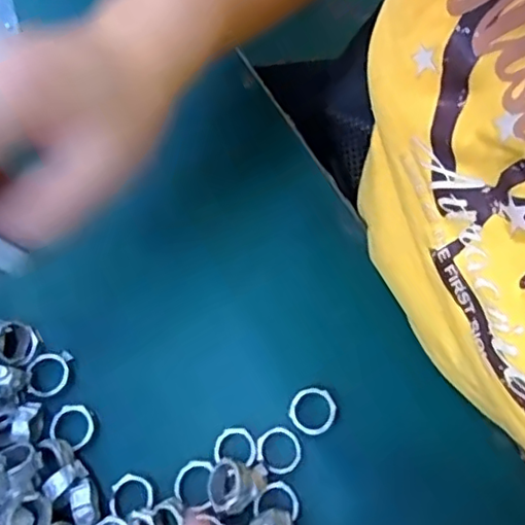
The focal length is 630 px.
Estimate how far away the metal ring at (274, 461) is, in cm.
30.7
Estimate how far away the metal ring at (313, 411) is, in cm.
31.6
